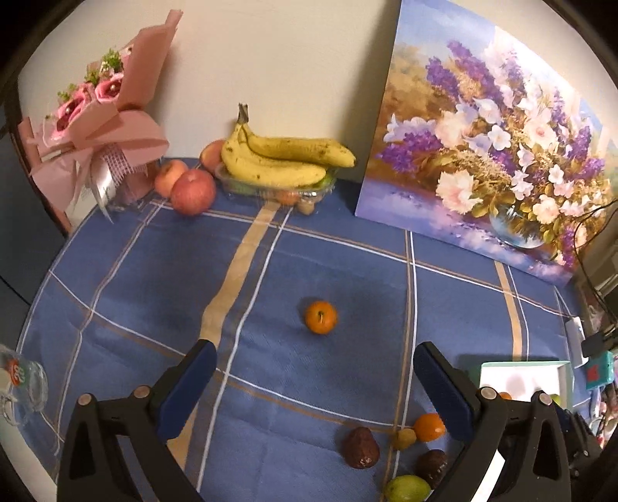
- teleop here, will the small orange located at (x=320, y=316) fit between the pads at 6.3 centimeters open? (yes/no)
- Yes
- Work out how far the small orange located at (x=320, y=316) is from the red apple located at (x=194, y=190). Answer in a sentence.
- Measured point to point, the small orange located at (x=320, y=316) and the red apple located at (x=194, y=190) are 25.8 centimeters apart.
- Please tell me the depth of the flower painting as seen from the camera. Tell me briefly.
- The scene depth at the flower painting is 24.8 centimeters.
